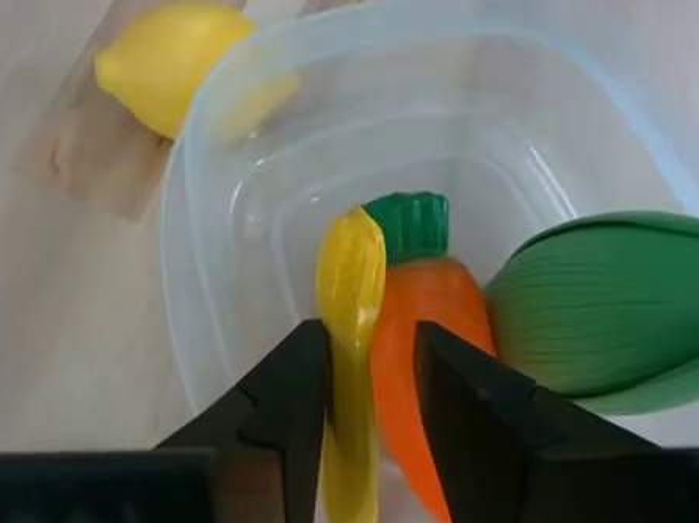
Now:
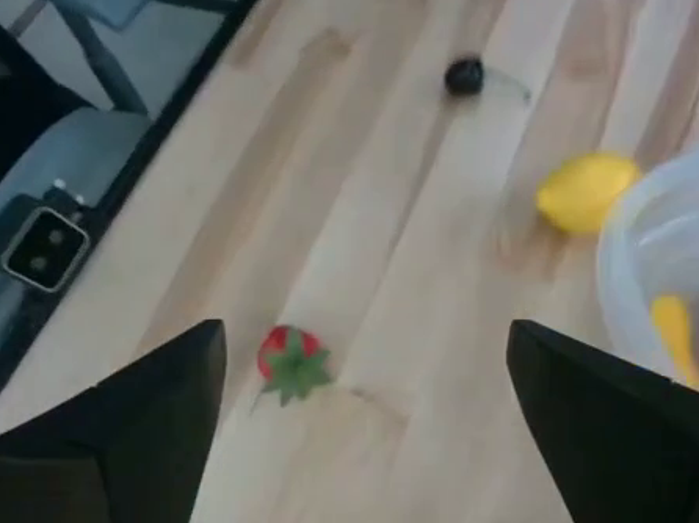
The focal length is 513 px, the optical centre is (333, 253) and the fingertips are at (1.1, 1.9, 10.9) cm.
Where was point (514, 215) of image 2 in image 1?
[90, 106]
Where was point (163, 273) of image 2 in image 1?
out of view
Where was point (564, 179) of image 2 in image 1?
[139, 37]
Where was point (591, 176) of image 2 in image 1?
[183, 37]
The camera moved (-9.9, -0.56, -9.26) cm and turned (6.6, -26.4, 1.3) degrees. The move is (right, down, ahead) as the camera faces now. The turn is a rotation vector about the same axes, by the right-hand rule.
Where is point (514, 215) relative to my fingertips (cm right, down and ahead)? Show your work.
In image 1: (90, 106)
Lens distortion: small
Without the rotation = (90, 106) rotated by (-6.6, 26.4, -1.3) degrees = (343, 182)
Disparity in x = 343 − 514 = -171 px
Pixels from centre = 343 − 333 = 10 px
Depth = (focal length × move right − pixels from centre × move ahead) / disparity = (513 × (-9.9) − 10 × (-9.26)) / (-171) = (-5078.7 − (-92.6)) / (-171) = -4986.1 / (-171) = 29.2 cm
Right of the camera = (x − centre x) × depth / focal length = (514 − 333) × 29.2 / 513 = 10.3 cm
Down from the camera = (y − centre y) × depth / focal length = (215 − 253) × 29.2 / 513 = -2.2 cm
From the fingertips = (right, down, depth) − fingertips = (10.3, -2.2, 29.2) − (1.1, 1.9, 10.9) = (9.2, -4.1, 18.3) cm
Between the fingers? no
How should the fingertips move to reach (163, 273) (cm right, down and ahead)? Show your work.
In image 1: out of view, so can't triangulate
Estimated depth ≈ 31.8 cm
Right of the camera = (x − centre x) × depth / focal length = (163 − 333) × 31.8 / 513 = -10.5 cm
Down from the camera = (y − centre y) × depth / focal length = (273 − 253) × 31.8 / 513 = 1.2 cm
From the fingertips = (right, down, depth) − fingertips = (-10.5, 1.2, 31.8) − (1.1, 1.9, 10.9) = (-11.6, -0.7, 20.9) cm
Between the fingers? no
